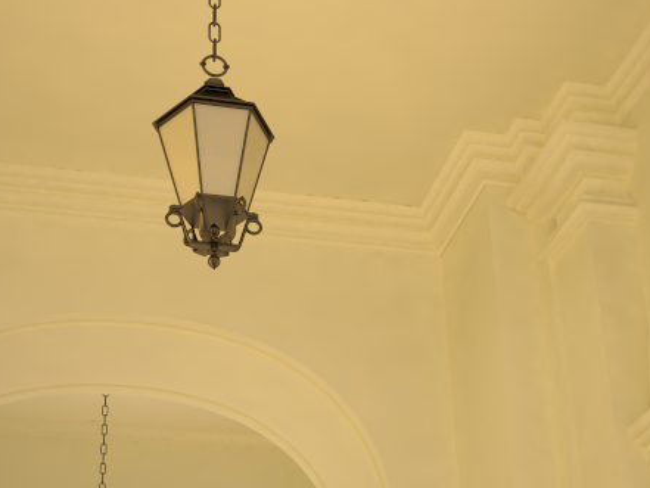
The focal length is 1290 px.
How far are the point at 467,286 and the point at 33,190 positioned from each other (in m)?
3.08

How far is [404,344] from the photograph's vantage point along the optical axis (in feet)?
30.5

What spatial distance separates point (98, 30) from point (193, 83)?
0.73 meters

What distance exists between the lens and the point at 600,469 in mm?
7419

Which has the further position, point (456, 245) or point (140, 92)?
point (456, 245)

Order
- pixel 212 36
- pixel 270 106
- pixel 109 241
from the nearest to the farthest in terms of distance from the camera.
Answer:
1. pixel 212 36
2. pixel 270 106
3. pixel 109 241

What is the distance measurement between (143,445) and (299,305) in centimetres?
459

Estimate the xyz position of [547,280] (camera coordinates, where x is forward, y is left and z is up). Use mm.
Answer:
(8441, -1459, -243)

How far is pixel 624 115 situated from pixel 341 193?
7.12ft

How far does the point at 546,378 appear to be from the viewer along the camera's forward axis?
325 inches

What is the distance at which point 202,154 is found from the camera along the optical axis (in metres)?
5.23

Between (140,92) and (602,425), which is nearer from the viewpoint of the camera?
(602,425)

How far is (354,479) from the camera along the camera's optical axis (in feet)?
30.7

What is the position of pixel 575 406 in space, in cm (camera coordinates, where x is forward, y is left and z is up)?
(787, -155, -100)

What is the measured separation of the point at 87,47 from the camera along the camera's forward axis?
8.02 meters

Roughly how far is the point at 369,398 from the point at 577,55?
8.90 ft

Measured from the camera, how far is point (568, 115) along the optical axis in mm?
8517

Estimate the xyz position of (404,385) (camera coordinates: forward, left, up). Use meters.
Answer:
(9.14, -0.57, -1.01)

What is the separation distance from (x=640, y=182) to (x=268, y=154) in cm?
255

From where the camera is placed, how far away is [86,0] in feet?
25.1

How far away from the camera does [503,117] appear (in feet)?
28.6

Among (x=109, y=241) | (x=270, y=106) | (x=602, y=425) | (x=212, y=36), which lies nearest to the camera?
(x=602, y=425)
